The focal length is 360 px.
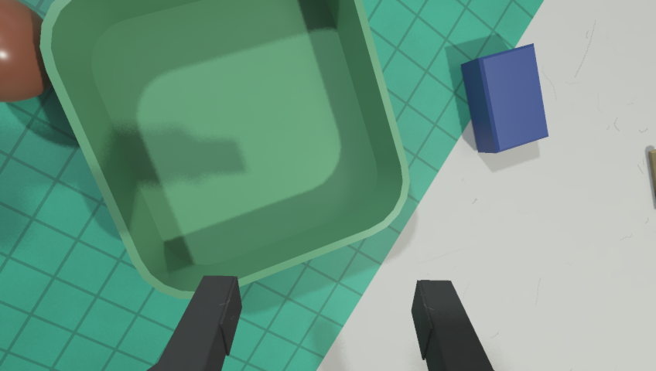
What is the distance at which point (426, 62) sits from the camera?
0.191 m

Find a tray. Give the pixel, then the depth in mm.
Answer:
[229,130], 172 mm

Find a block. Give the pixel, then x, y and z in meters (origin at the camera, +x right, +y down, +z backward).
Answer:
[505, 99], at (0.091, -0.044, -0.183)

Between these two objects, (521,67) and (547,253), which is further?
(547,253)

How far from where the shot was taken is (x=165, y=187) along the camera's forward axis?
0.554 feet

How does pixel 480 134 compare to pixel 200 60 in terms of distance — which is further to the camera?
pixel 480 134

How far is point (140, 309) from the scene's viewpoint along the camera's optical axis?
176 millimetres

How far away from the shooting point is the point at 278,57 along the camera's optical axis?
0.566 ft

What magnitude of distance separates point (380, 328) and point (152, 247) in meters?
0.130

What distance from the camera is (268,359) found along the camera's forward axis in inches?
7.60

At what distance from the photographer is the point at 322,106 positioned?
0.180 meters

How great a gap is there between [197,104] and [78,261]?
0.092m

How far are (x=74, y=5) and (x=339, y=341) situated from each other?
19.4 centimetres

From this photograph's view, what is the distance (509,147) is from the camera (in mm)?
187

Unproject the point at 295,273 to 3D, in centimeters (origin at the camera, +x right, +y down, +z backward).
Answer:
(-1.7, 4.7, -19.0)

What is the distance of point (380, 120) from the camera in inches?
6.36

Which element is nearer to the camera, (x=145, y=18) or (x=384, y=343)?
(x=145, y=18)

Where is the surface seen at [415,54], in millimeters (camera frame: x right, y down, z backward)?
(47, -69, -190)

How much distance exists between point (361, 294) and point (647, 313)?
208mm
